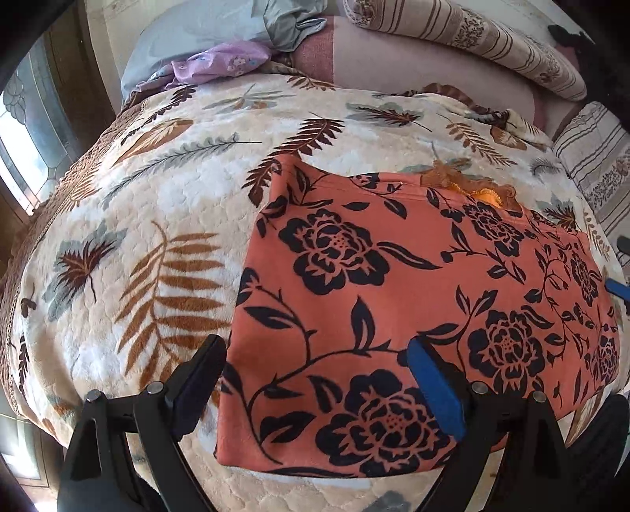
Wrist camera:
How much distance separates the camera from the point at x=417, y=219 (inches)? 7.5
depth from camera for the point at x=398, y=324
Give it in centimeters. 13.9
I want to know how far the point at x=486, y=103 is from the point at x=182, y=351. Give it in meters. 0.764
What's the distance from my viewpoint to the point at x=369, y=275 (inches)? 6.1
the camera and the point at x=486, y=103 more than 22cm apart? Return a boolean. true
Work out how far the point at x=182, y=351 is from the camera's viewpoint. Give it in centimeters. 14.3
